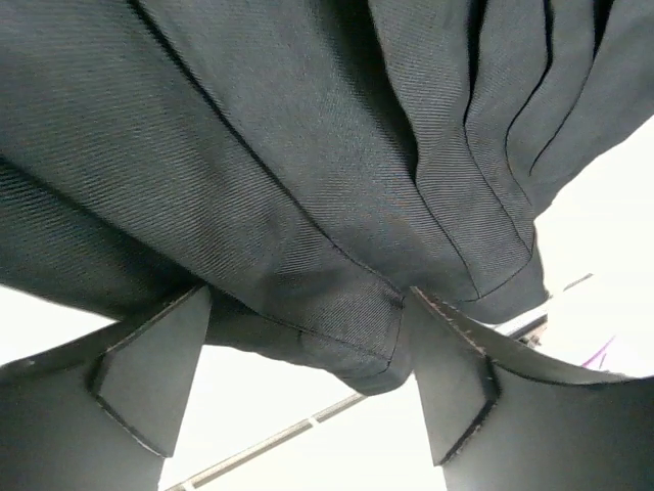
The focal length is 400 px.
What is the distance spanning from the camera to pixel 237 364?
19.6cm

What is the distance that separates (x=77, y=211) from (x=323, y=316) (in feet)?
0.305

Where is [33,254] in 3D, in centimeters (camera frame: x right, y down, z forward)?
(-7.0, 0.1, 9.7)

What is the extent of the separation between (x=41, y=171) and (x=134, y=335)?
0.042 metres

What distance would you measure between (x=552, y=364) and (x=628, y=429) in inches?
1.31

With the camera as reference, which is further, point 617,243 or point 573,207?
point 617,243

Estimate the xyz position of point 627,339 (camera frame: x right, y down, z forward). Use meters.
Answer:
(0.495, 0.144, 0.635)

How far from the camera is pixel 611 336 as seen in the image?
652 millimetres

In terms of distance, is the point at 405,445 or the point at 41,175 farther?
the point at 405,445

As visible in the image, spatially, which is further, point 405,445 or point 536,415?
point 405,445

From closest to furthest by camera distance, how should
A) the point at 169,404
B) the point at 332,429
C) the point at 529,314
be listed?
the point at 169,404 → the point at 332,429 → the point at 529,314

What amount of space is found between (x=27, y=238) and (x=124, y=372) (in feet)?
0.134

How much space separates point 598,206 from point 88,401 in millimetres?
520

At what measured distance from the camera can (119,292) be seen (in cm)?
11.7

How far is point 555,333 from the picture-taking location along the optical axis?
1.943ft

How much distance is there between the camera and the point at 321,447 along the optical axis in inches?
11.38

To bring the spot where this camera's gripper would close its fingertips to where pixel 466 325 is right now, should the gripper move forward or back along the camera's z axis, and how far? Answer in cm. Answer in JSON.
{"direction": "back", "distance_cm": 4.8}

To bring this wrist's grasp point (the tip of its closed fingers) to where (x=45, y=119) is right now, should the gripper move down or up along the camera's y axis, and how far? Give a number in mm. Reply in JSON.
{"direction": "up", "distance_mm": 45}

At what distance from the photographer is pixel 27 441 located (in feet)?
0.197

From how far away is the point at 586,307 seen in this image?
25.63 inches

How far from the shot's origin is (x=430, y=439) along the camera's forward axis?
0.114 m

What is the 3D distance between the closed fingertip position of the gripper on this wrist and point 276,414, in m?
0.124

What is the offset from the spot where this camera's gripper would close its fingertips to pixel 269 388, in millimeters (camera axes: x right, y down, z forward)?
(-22, 60, 72)

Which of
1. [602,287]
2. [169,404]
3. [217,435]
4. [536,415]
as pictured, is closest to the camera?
[536,415]

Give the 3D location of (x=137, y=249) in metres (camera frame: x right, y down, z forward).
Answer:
(-0.052, 0.000, 0.115)

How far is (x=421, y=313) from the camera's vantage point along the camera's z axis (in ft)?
0.406
